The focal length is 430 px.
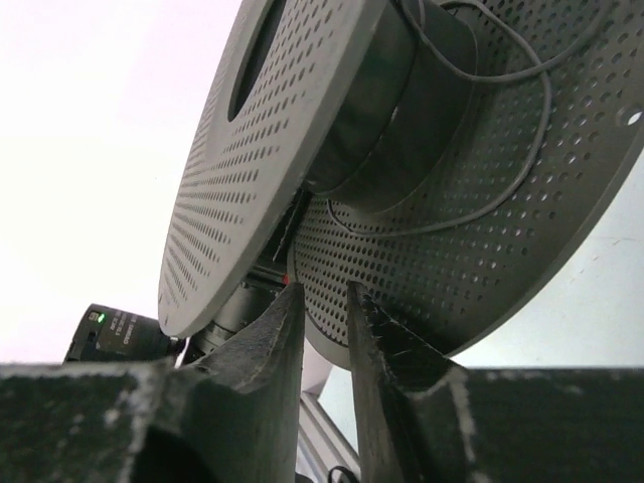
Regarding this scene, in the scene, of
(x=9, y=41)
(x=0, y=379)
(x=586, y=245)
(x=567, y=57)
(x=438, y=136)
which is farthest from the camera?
(x=9, y=41)

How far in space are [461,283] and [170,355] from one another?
0.220m

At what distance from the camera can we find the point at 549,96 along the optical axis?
0.114 metres

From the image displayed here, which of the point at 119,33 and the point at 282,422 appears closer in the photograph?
the point at 282,422

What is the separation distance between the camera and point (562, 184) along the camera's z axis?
0.102 metres

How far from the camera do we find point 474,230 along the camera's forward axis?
0.124 m

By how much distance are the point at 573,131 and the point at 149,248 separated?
23.97 inches

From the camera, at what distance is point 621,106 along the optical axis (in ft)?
0.310

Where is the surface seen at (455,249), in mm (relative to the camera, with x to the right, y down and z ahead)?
(40, 2, 128)

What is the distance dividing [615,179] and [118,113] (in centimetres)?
63.6

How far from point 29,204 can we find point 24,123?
105 mm

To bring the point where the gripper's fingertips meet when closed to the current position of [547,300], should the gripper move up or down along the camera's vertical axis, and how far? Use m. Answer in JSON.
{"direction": "down", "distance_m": 0.035}

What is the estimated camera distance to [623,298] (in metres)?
0.322

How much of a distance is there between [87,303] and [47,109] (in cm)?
26.5

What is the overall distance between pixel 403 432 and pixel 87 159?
64.5 cm

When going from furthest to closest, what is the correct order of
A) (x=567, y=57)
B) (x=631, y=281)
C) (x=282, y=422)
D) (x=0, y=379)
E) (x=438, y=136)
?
1. (x=631, y=281)
2. (x=438, y=136)
3. (x=567, y=57)
4. (x=282, y=422)
5. (x=0, y=379)

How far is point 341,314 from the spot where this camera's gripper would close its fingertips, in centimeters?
1.8

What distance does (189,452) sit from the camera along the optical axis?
0.129ft

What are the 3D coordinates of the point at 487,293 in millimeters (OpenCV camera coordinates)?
(43, 13, 111)

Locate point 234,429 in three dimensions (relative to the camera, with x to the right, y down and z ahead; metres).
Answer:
(-0.010, 0.022, 0.050)

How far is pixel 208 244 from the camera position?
0.139m

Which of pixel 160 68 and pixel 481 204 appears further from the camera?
pixel 160 68

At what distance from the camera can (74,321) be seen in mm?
600

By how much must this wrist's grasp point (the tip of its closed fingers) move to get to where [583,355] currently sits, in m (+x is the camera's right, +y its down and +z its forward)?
(0.202, 0.071, 0.182)

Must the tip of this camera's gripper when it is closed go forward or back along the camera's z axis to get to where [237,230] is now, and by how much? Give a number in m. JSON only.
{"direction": "back", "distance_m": 0.036}

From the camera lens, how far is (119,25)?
0.591 meters

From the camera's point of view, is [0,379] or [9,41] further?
[9,41]
